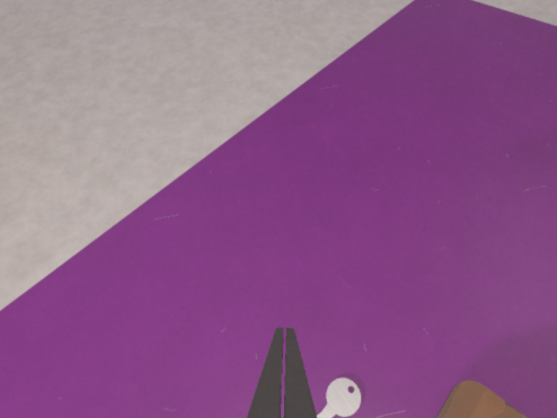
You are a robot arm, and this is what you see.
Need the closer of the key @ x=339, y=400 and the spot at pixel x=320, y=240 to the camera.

the key @ x=339, y=400

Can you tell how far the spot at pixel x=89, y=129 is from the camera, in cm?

It's about 154.3 centimetres away.

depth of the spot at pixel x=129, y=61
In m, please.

1.810 metres.

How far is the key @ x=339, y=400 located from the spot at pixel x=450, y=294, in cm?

Looks like 10.3 centimetres.

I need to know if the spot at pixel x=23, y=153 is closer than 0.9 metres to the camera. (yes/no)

No

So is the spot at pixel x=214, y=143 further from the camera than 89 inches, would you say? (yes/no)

No

